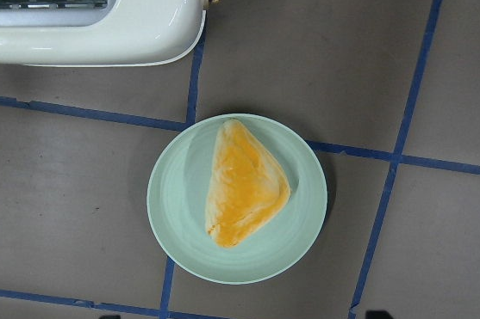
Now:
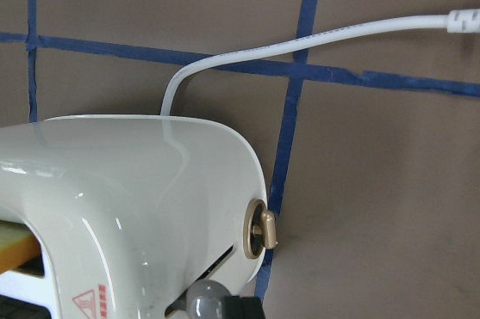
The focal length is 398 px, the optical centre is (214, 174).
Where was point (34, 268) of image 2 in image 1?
out of view
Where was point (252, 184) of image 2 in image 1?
out of view
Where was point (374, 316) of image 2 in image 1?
[275, 69]
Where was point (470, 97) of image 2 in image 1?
out of view
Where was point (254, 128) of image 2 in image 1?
out of view
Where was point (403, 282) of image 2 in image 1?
[292, 39]
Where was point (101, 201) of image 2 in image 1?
out of view
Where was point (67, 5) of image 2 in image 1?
out of view
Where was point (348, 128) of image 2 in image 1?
out of view
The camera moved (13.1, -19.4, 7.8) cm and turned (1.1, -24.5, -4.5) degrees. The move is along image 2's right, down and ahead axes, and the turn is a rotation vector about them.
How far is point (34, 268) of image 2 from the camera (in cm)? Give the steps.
In image 1: out of view, so can't triangulate
Depth ≈ 19.1 cm
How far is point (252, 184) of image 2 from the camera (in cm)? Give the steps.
In image 1: out of view, so can't triangulate
Depth ≈ 26.1 cm
